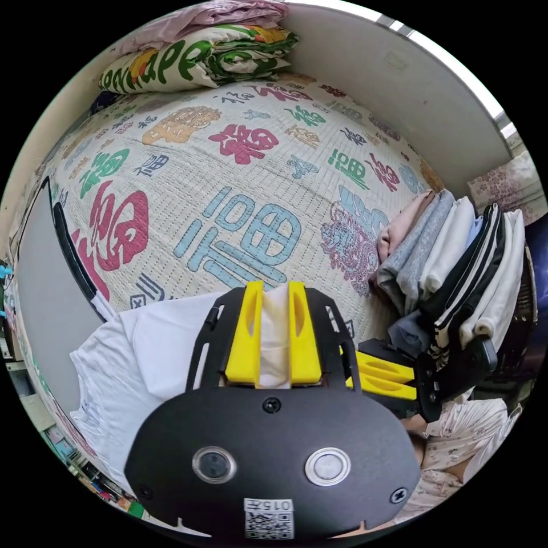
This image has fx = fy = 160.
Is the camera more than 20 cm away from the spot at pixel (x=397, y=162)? yep
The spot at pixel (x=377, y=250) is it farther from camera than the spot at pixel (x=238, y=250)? yep
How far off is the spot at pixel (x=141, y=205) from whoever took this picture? ~23.6 cm
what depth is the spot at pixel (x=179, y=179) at ~26.0 cm
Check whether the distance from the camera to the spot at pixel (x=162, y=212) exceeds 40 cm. nope
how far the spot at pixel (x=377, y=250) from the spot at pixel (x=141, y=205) ~52.7 cm
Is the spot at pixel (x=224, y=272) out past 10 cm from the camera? yep
